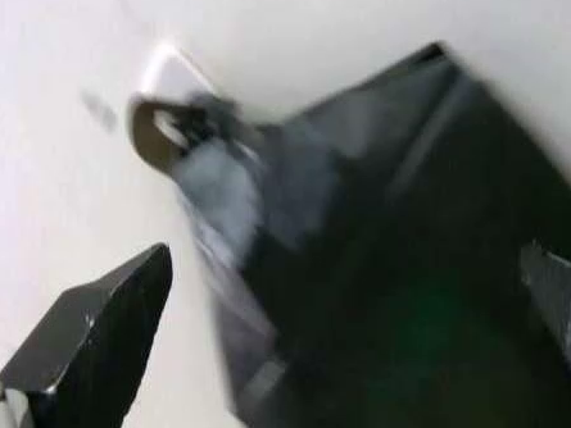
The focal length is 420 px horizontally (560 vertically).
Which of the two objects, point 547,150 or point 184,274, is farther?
point 184,274

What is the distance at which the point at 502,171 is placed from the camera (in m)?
0.235

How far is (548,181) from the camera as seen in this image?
238 millimetres

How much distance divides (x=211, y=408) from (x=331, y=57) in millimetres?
279

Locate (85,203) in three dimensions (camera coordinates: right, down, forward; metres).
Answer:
(-0.171, -0.007, 0.366)

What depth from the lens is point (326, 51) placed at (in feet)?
0.889

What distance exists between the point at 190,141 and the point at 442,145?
0.158 meters

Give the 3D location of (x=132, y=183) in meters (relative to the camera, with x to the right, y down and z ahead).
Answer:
(-0.123, -0.018, 0.346)

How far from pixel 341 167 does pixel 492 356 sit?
0.139 m

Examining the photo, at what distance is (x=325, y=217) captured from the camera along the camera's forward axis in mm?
262

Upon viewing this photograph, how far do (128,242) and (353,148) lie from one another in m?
0.217

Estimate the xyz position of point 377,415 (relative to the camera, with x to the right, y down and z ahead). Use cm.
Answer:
(7.0, 11.5, 30.9)

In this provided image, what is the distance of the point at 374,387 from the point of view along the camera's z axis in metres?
0.301

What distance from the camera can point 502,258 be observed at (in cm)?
24.6

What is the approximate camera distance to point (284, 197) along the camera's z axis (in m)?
0.263

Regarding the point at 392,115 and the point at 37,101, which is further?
the point at 37,101

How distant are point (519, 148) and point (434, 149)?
0.156ft

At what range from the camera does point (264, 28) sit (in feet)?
0.910

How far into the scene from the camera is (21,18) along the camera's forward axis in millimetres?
323

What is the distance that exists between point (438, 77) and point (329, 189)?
3.06 inches

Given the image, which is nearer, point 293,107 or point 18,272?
point 293,107
